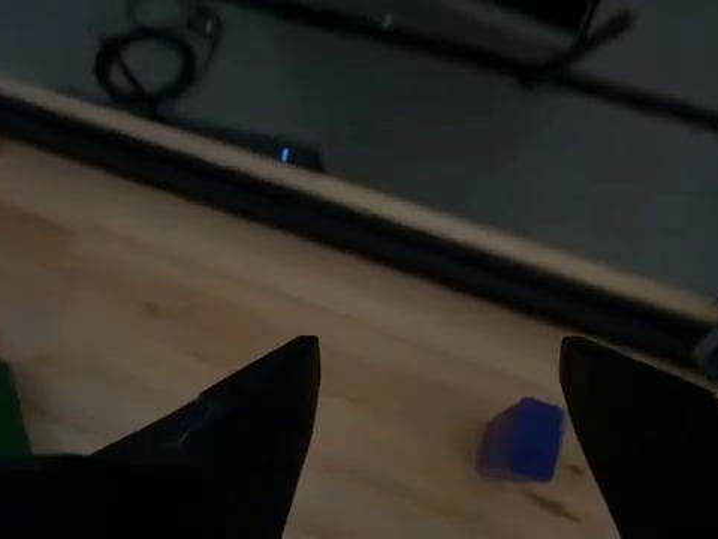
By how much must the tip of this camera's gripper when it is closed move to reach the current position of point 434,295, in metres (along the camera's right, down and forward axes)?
(0.020, -0.005, 0.143)

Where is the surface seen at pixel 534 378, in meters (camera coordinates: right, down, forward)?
(0.086, 0.053, 0.231)

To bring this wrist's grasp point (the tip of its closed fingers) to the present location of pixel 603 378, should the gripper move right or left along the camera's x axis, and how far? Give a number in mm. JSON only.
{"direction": "right", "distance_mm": 25}

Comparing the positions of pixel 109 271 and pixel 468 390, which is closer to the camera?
pixel 468 390

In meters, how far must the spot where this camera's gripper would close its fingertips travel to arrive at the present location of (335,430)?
0.14

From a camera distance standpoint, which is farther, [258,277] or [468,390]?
[258,277]

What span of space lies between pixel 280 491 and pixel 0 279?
266mm

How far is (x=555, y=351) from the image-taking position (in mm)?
235

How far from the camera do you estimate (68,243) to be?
0.924 feet

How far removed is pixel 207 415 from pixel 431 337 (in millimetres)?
184

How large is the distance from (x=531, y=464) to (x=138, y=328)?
201mm

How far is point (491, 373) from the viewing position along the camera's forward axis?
0.23 metres

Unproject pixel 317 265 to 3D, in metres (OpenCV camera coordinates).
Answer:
(-0.021, -0.002, 0.264)

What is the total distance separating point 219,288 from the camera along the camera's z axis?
0.864 ft

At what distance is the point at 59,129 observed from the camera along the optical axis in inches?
11.78

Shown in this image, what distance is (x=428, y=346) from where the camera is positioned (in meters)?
0.24

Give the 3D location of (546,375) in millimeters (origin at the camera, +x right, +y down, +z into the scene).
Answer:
(92, 52, 231)

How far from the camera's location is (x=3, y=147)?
31.2 cm

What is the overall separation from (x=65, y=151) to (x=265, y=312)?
0.17m

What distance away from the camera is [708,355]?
0.21 meters

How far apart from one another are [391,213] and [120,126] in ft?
0.55

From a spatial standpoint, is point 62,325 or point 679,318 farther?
point 62,325

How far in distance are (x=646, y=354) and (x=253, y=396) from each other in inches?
8.77

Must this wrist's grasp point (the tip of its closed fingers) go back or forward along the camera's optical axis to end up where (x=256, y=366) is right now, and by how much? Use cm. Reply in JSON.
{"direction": "back", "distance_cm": 1.9}

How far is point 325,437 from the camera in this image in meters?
0.23
